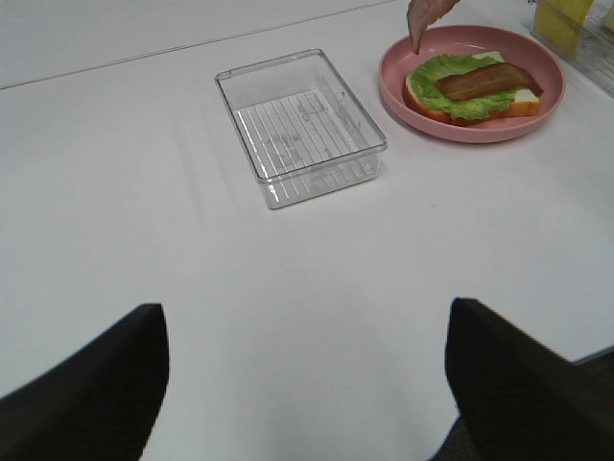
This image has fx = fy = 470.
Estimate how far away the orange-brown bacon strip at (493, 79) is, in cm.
54.4
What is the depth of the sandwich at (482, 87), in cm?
53.3
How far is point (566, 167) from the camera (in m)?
0.492
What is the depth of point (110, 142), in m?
0.553
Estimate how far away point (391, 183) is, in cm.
49.0
